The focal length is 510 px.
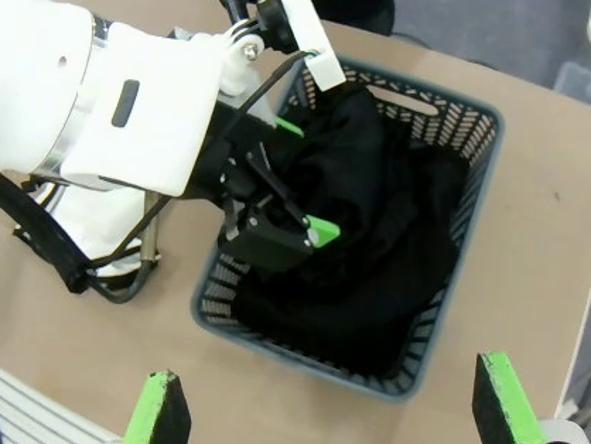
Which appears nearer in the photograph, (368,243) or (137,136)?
(137,136)

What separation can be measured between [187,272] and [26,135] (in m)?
0.41

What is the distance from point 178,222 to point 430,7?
1.42m

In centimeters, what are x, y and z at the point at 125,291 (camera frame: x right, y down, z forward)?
(-20.7, 8.2, 59.5)

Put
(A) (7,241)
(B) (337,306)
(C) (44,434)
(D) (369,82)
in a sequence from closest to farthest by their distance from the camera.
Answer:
(B) (337,306)
(D) (369,82)
(A) (7,241)
(C) (44,434)

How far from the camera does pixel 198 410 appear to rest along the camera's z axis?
0.57 m

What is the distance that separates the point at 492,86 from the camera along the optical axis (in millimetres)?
613

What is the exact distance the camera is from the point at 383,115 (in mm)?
579

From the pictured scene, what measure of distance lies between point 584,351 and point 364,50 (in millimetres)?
1206

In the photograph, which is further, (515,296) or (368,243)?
(515,296)

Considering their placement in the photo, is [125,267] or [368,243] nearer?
[368,243]

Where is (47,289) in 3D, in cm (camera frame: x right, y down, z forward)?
(-33.2, 8.5, 62.7)

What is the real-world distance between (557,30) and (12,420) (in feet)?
6.33

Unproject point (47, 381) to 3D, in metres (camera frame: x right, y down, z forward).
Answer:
(-0.329, 0.201, 0.598)

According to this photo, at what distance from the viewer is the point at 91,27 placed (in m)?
0.22

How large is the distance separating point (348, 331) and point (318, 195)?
128mm

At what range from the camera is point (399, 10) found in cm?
166.7

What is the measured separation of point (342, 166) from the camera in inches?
16.10

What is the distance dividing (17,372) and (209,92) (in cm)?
56.7

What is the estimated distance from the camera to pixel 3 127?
7.91 inches

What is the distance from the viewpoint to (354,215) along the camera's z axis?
16.13 inches

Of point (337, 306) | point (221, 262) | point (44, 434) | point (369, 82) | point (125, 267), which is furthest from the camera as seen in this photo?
point (44, 434)

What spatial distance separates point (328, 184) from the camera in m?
0.40
